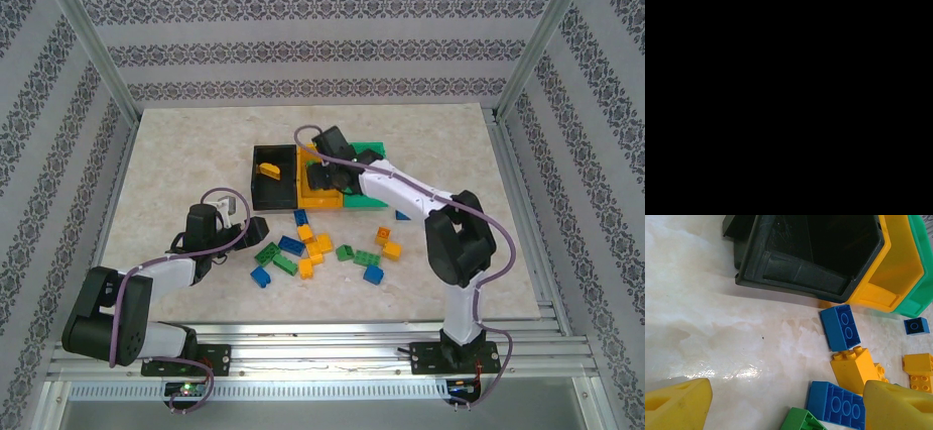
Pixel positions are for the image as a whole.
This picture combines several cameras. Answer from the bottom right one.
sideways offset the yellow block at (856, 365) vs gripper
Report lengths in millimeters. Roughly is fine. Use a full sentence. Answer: The lateral move that lines the hand up with the yellow block at (856, 365) is 69 mm to the right.
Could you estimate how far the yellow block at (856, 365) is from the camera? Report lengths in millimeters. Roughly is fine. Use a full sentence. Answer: By my estimate, the yellow block at (856, 365) is 176 mm from the camera.
